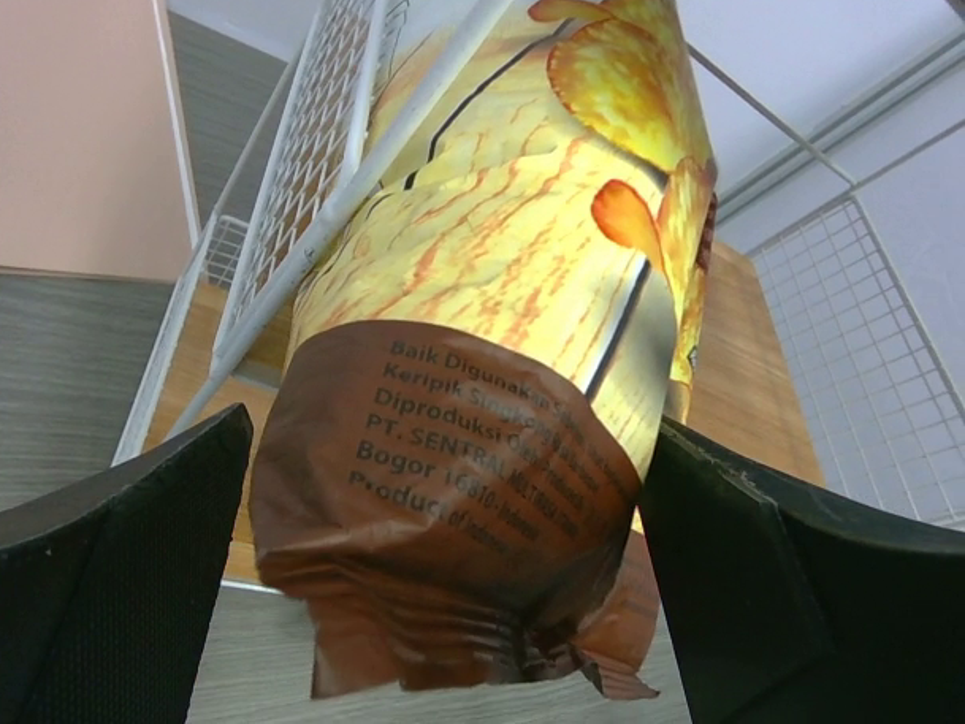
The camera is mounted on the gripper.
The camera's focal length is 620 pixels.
State the lateral offset of the brown-white barbecue chips bag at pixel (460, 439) with respect to the gripper tips. Give it in cm. Use signs: + is right.
Answer:
+0.3
Give me the range from the camera to the brown-white barbecue chips bag. Give it in cm.
Answer:
9.1
